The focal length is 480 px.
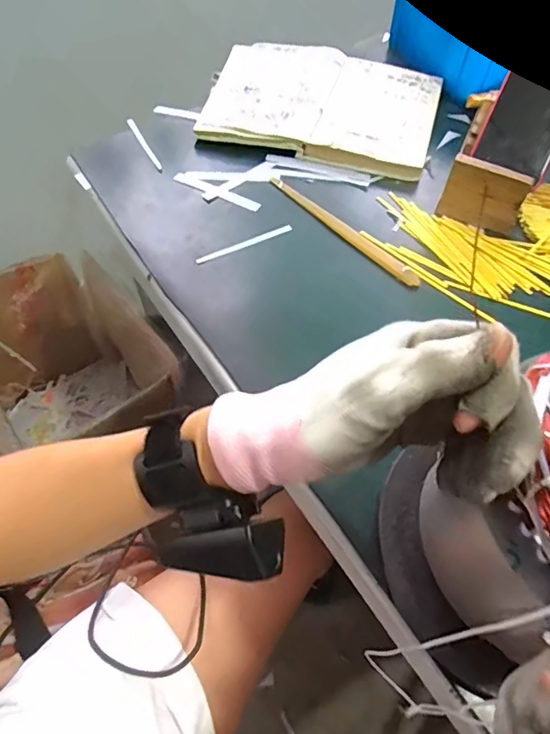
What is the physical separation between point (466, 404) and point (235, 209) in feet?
1.352

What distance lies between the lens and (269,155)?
578 mm

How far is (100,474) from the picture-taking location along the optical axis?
0.248 m

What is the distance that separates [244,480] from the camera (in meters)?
0.233

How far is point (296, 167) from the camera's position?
1.867ft

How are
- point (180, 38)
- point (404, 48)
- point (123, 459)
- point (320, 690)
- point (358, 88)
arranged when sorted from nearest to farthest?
point (123, 459) → point (358, 88) → point (404, 48) → point (320, 690) → point (180, 38)

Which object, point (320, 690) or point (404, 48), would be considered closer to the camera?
point (404, 48)

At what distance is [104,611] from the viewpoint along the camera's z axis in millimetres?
483

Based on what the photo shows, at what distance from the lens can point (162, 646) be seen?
0.451m

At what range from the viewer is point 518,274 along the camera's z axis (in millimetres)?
480

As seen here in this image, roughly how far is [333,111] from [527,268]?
30.4 centimetres

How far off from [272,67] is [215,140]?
14.5 cm

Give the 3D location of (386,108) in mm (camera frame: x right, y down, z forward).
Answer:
(140, -322, 598)

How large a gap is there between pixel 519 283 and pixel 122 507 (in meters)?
0.422

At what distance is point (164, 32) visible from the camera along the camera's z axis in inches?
41.99

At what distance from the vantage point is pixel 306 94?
61.0 centimetres

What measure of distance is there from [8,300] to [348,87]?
0.708 m

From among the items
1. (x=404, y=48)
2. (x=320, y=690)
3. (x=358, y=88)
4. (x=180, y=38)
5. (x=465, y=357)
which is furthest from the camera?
(x=180, y=38)

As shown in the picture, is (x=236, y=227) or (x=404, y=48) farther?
(x=404, y=48)

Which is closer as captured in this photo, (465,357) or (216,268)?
(465,357)

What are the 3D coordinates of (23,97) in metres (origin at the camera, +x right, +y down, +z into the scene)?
(-0.609, -0.652, 1.161)

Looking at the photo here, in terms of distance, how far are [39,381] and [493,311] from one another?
2.992ft

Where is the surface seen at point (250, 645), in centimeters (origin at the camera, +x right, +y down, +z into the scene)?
(-2.5, 29.1, 50.1)
